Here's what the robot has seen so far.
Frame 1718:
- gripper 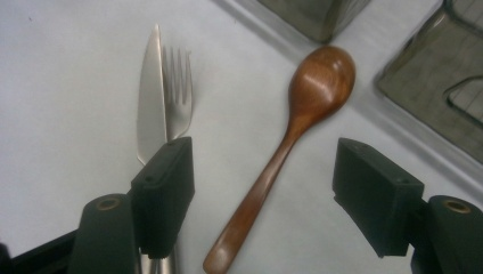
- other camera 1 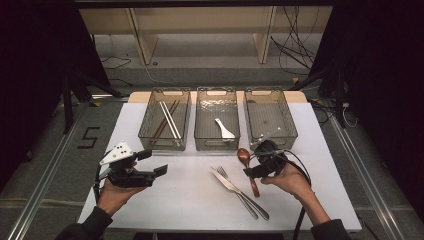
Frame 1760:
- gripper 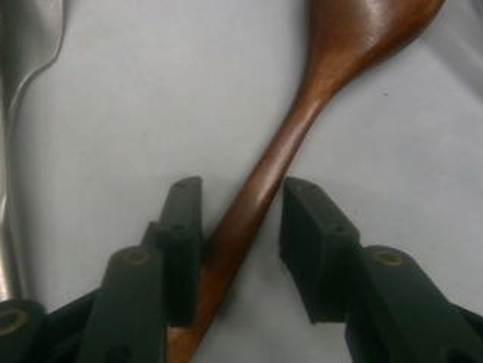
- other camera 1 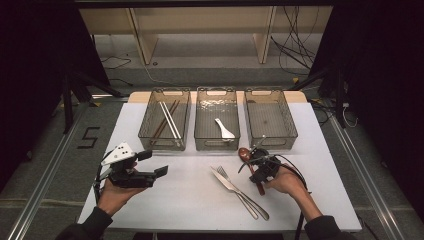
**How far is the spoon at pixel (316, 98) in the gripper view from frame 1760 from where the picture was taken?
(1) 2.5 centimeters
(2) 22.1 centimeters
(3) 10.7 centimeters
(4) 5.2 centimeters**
(3) 10.7 centimeters

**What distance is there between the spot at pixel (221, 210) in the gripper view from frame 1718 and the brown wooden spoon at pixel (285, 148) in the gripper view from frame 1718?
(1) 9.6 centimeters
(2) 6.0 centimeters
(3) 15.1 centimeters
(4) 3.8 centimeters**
(2) 6.0 centimeters

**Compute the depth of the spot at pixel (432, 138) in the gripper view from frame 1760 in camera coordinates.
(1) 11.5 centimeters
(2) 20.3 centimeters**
(1) 11.5 centimeters

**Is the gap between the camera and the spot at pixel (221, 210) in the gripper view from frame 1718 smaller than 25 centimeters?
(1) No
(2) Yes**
(2) Yes

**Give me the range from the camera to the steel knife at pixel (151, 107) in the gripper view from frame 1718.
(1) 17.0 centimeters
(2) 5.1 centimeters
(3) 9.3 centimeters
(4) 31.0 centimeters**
(1) 17.0 centimeters

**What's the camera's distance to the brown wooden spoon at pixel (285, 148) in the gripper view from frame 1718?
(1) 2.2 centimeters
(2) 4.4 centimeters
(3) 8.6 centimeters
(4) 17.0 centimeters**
(4) 17.0 centimeters

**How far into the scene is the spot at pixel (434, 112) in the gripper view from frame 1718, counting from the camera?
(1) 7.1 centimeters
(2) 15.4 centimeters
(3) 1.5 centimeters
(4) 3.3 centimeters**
(2) 15.4 centimeters

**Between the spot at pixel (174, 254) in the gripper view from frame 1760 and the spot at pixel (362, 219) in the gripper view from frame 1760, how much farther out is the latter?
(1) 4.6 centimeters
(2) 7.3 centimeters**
(1) 4.6 centimeters

